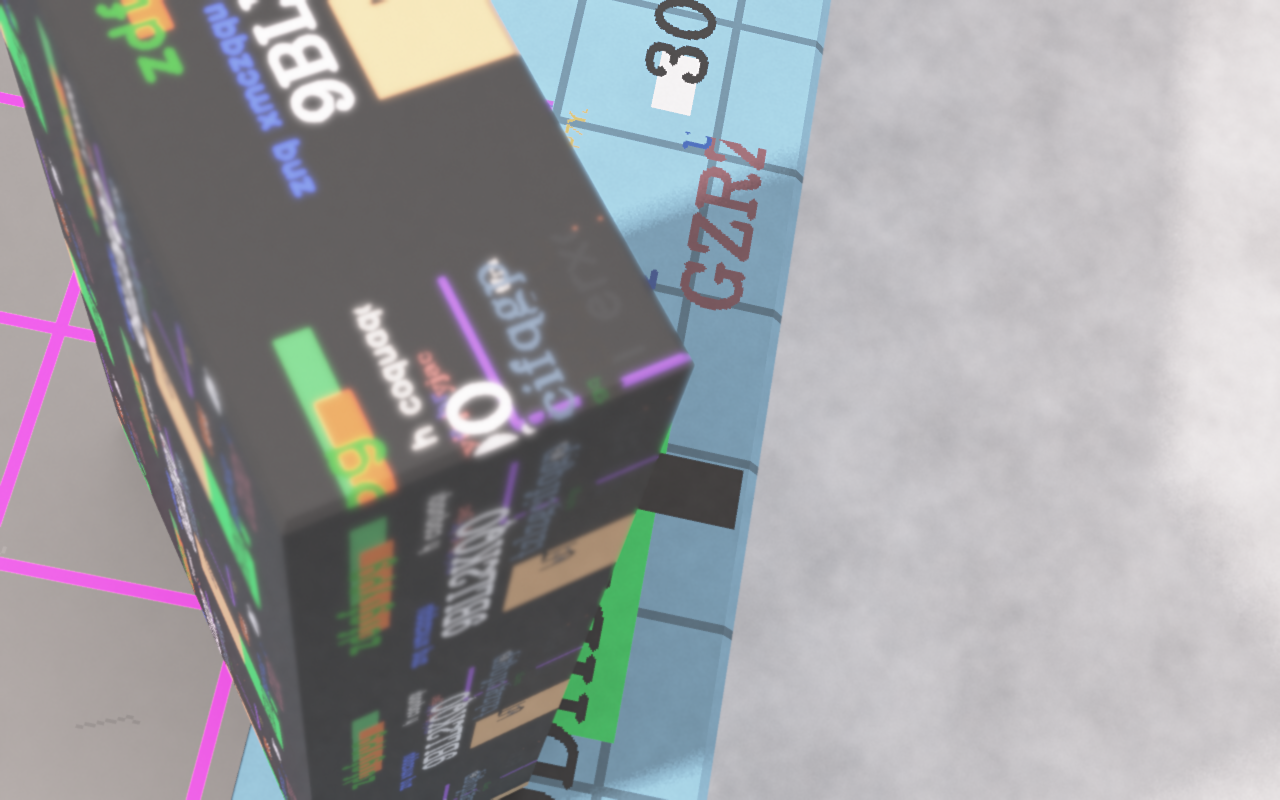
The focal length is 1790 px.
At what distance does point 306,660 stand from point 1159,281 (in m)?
1.01

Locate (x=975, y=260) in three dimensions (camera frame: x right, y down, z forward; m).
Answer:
(0.206, -0.086, 1.097)

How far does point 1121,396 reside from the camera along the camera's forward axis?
1.07 metres

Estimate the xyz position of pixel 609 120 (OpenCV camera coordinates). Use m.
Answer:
(-0.006, -0.056, 0.360)

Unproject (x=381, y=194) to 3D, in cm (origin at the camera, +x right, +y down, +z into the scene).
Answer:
(-2.2, -1.8, 15.3)

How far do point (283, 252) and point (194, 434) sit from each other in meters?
0.04

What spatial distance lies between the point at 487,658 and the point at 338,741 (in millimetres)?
20

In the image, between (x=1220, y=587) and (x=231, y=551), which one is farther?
(x=1220, y=587)

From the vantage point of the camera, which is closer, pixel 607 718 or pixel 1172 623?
pixel 607 718

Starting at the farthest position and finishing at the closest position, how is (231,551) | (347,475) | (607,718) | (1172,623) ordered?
(1172,623) → (607,718) → (231,551) → (347,475)

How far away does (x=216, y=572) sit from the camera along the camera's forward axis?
0.23 m

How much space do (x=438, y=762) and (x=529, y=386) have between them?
11.5cm

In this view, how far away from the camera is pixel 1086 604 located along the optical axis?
1013 millimetres

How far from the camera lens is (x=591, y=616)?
0.706 ft

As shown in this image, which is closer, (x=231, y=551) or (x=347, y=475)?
(x=347, y=475)

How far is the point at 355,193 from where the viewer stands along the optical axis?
153 mm

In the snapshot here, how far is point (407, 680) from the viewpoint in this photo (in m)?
0.20

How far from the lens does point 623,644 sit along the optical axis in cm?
31.6

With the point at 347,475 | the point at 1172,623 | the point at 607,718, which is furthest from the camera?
the point at 1172,623

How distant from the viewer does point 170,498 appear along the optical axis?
0.26 m

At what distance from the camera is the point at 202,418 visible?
16.5 centimetres

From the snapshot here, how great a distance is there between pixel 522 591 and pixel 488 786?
0.10 meters
